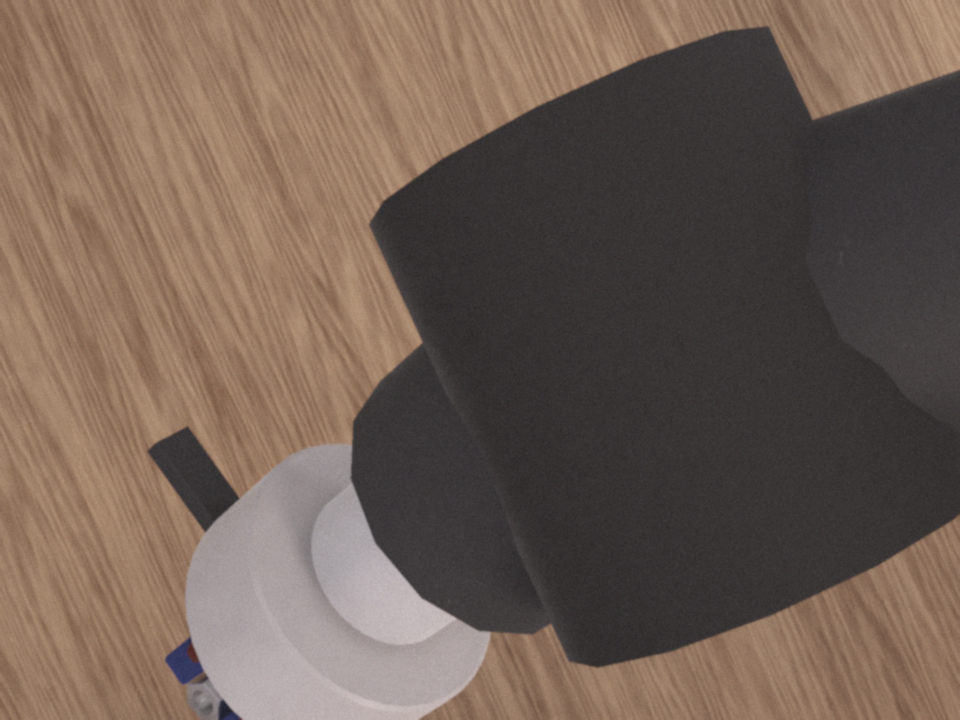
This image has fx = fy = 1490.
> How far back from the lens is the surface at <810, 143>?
11.5 inches
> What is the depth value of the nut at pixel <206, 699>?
17.7 inches
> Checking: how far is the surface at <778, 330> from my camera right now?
10.6 inches
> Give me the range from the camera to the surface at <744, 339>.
10.6 inches
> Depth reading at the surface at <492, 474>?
12.0 inches
